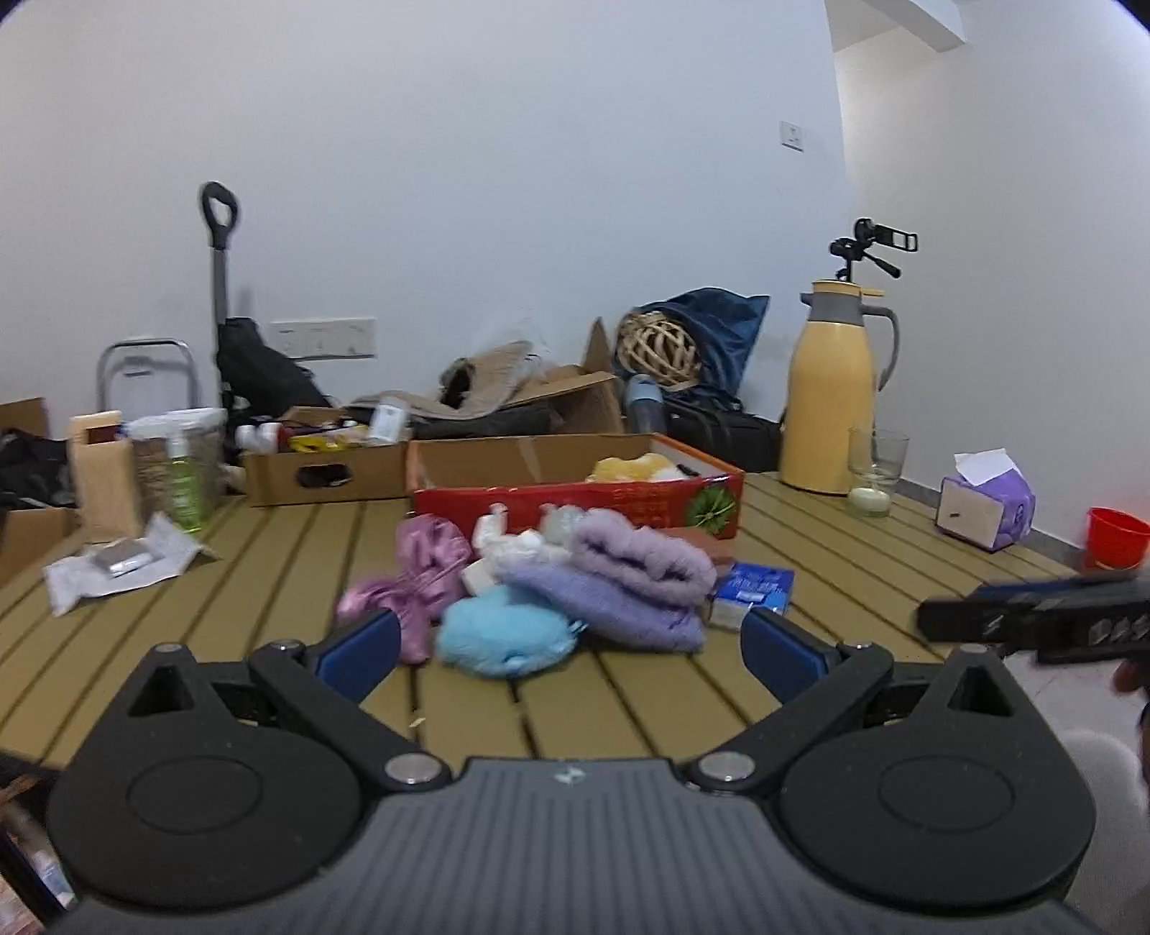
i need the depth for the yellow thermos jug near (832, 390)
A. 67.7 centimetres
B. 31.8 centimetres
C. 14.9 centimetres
A
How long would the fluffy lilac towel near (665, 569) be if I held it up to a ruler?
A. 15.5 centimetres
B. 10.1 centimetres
B
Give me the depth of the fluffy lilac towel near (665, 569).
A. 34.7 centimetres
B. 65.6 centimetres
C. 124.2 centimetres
A
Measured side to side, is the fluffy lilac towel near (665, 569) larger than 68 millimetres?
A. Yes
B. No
B
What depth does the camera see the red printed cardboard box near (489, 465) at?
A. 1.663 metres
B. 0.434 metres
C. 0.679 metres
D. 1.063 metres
C
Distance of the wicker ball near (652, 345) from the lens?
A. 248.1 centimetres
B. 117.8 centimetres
B
